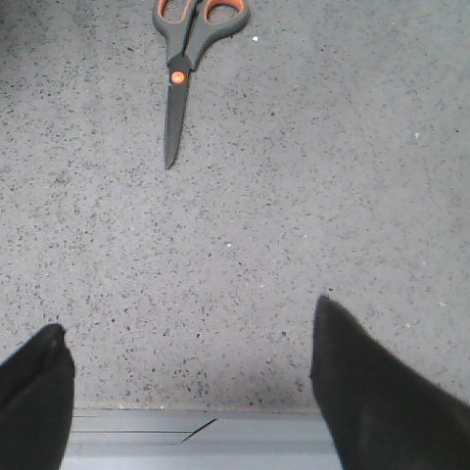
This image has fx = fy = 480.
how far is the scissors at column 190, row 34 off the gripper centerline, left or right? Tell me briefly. 0.2 centimeters to the left, roughly.
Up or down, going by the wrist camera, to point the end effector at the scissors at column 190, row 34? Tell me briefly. Direction: up.
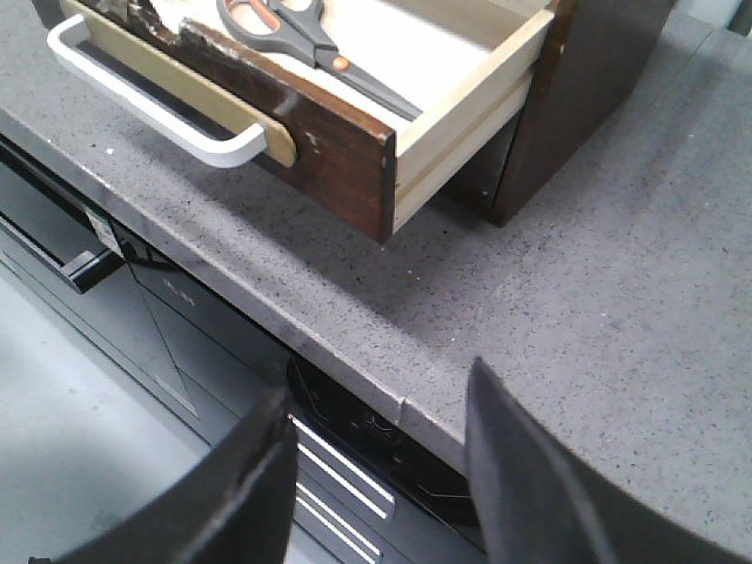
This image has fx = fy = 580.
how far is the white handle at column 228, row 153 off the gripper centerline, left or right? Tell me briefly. 7.8 centimeters to the left, roughly.
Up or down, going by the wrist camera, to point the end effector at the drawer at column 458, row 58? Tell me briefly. Direction: up.
